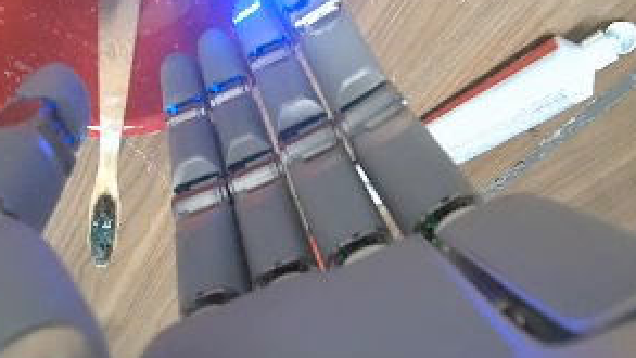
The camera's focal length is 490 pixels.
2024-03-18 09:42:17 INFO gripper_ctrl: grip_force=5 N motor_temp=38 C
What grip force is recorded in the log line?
5 N

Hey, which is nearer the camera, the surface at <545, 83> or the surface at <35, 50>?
surface at <35, 50>

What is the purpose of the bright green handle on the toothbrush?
The handle is light wood-coloured, not green.

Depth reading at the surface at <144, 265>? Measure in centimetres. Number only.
40.1

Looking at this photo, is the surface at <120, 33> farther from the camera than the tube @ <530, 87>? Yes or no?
no

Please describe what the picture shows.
A grey robotic hand with several fingers is positioned above a wood-grain surface on which a toothbrush, a white and red tube, and a red object can be seen.

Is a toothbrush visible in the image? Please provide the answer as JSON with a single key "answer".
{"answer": "yes"}

